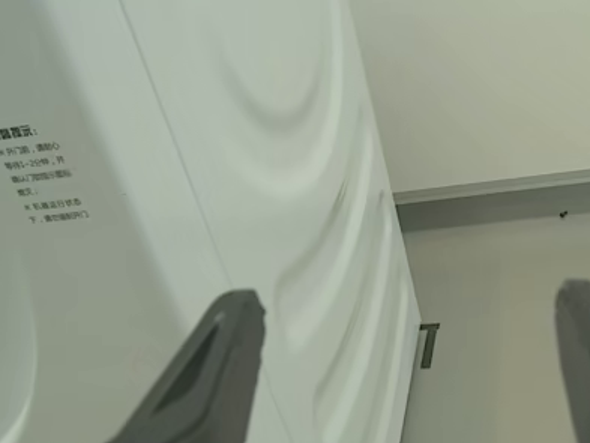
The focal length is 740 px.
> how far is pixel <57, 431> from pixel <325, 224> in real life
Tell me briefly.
About 22.9 centimeters apart.
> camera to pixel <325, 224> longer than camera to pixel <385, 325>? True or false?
False
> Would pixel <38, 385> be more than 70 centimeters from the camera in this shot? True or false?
False
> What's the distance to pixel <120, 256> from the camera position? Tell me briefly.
It's about 34.0 centimeters away.
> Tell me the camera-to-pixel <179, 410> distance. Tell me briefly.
Approximately 8.8 centimeters.
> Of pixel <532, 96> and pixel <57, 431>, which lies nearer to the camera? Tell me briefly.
Pretty sure it's pixel <57, 431>.
